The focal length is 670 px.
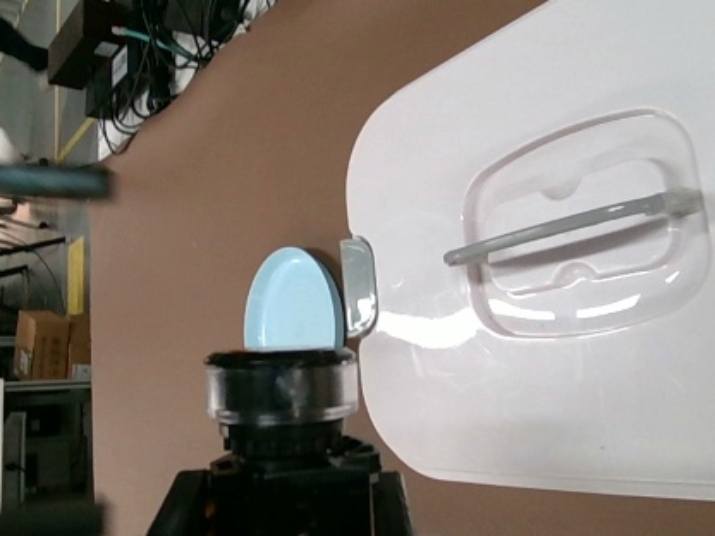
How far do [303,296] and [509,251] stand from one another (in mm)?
393

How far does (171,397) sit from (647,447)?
0.835 metres

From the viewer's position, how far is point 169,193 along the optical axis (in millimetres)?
1046

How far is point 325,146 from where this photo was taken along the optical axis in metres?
0.726

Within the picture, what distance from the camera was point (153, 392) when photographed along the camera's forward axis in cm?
106.0

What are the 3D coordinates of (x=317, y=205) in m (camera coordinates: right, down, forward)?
(-0.045, -0.069, 0.731)

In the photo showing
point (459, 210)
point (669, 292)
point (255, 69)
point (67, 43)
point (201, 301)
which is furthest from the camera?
point (67, 43)

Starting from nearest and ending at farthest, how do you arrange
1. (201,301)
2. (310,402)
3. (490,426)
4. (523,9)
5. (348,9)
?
1. (310,402)
2. (490,426)
3. (523,9)
4. (348,9)
5. (201,301)

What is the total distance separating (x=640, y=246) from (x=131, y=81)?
1.017m

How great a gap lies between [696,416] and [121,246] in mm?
1098

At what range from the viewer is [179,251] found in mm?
1007

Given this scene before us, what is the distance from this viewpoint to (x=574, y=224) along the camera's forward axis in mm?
278

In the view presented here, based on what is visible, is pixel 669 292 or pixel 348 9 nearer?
pixel 669 292

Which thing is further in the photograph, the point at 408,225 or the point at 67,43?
the point at 67,43

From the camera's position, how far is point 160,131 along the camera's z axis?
1089mm

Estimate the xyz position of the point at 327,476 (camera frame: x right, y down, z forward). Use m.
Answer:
(-0.006, 0.042, 0.134)

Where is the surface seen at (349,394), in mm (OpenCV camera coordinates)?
(-2, 27, 142)

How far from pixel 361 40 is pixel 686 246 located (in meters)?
0.488

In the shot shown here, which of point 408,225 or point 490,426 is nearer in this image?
point 490,426

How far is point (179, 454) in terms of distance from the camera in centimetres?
97.3

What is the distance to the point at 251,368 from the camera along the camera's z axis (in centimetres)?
13.3

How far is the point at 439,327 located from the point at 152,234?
81.6 cm

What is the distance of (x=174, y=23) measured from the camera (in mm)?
1016
